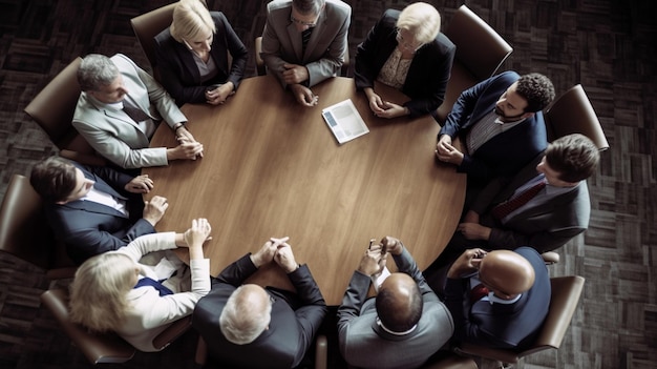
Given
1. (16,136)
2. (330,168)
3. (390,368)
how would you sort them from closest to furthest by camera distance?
(390,368) → (330,168) → (16,136)

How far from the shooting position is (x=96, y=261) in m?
2.21

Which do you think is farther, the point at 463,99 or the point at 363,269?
the point at 463,99

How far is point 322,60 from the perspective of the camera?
3072 millimetres

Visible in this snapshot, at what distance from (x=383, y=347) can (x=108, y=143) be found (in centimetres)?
198

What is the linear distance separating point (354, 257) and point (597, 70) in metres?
3.10

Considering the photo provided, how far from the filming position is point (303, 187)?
9.04ft

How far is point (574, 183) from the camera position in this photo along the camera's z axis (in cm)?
249

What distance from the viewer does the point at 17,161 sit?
387 centimetres

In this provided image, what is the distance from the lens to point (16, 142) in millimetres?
3922

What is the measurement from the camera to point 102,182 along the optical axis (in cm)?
277

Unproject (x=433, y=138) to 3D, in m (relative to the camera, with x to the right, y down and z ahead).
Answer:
(0.67, -0.29, 2.92)

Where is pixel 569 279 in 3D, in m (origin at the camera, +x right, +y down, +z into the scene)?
(1.33, 0.52, 2.54)

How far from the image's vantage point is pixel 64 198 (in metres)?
2.43

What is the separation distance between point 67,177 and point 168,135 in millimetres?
676

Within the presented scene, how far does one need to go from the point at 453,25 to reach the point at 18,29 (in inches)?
154

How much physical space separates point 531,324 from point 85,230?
96.5 inches

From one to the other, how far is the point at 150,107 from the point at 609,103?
12.4ft

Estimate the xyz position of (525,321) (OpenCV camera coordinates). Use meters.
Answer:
(1.01, 0.70, 2.38)

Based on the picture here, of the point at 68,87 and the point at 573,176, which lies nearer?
the point at 573,176

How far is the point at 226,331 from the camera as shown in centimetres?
219

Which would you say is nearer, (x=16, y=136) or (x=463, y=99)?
(x=463, y=99)

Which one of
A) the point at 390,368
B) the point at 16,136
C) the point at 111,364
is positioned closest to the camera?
the point at 390,368
